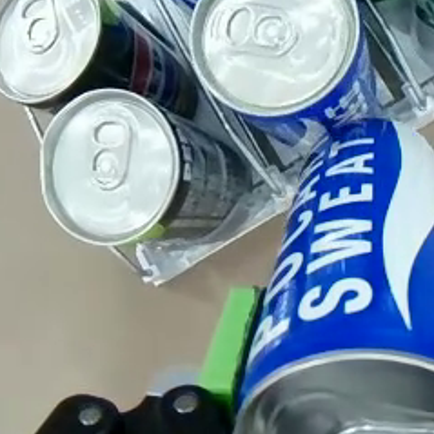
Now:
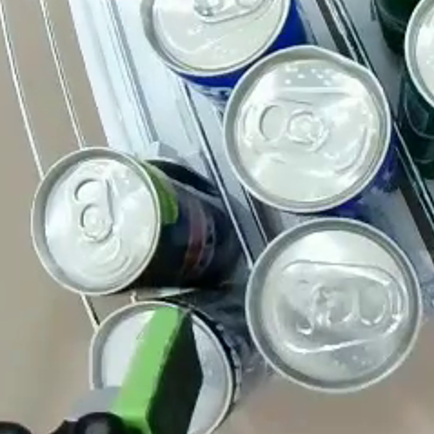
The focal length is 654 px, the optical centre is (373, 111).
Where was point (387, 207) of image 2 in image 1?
hidden
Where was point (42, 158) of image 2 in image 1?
hidden
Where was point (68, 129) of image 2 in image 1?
hidden
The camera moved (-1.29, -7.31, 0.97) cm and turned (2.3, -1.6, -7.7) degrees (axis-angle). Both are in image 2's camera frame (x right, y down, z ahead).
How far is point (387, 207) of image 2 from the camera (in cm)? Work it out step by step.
Same point in image 1: hidden, so can't triangulate
Estimated depth: about 32.6 cm
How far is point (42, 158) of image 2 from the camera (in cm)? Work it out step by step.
Same point in image 1: hidden, so can't triangulate
Estimated depth: about 34.7 cm
